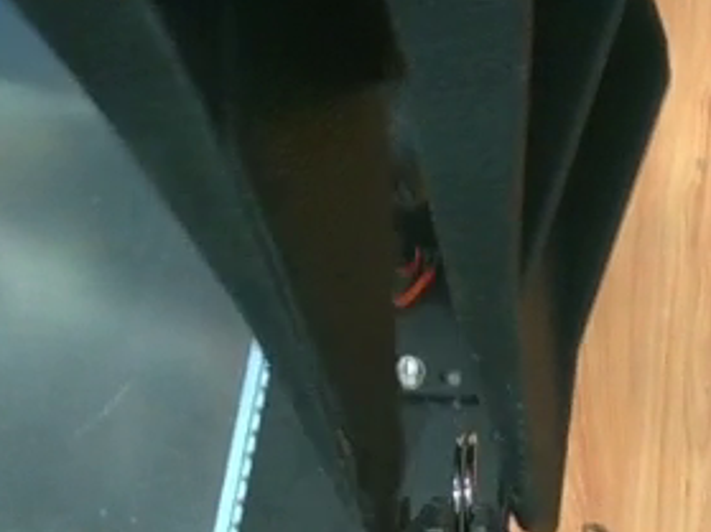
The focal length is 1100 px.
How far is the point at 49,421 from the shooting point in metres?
0.55

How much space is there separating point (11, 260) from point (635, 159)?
1.589ft

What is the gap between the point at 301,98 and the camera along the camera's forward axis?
153 mm

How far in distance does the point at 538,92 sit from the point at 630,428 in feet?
1.17

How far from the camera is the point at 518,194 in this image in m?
0.13

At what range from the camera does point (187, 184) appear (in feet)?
0.46

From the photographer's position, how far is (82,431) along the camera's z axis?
545 millimetres

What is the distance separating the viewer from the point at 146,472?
52.4 centimetres

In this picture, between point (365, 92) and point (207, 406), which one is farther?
point (207, 406)

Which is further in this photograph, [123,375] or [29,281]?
[29,281]

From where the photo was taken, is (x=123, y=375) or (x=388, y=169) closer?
(x=388, y=169)

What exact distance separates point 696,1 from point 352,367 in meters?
0.47

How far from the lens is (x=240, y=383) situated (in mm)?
532

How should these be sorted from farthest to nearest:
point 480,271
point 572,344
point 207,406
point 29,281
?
point 29,281, point 207,406, point 572,344, point 480,271

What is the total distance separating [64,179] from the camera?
61.8 cm

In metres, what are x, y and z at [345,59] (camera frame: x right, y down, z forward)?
(-0.001, -0.030, 0.167)

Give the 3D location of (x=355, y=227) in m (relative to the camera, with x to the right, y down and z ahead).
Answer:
(0.001, -0.005, 0.162)

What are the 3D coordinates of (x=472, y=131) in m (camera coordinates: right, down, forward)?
(0.013, -0.015, 0.124)

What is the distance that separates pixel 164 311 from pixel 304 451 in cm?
11.0

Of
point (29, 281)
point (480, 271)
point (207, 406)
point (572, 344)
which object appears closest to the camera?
point (480, 271)

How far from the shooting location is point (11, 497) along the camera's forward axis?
1.768ft

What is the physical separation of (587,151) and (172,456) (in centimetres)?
39.5

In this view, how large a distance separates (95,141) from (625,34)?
49.5 centimetres
